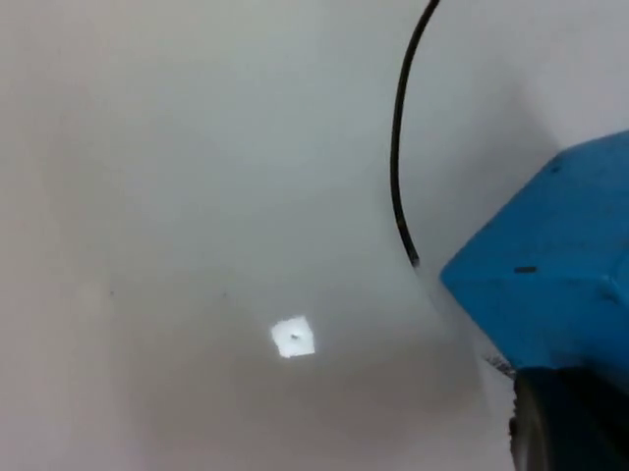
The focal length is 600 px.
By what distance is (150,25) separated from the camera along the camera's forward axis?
12.7 cm

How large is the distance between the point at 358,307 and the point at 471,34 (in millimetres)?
74

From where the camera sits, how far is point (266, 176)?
0.133 meters

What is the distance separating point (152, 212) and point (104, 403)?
1.54 inches

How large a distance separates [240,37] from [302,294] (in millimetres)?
58

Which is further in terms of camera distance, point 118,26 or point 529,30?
point 529,30

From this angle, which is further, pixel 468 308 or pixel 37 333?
pixel 468 308

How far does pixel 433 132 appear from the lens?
14.6 cm

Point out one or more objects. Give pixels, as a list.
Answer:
- blue cube (550, 276)

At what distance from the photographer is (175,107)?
128mm

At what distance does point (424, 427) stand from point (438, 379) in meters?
0.011

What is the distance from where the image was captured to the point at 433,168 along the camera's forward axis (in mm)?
145

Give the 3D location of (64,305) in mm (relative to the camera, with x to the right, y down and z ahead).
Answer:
(-50, 12, 119)

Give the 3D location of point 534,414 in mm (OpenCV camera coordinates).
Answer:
(36, 28, 102)

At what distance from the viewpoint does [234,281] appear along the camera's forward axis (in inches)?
5.07

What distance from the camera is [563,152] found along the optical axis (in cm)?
15.2

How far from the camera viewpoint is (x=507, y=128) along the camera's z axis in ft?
0.500
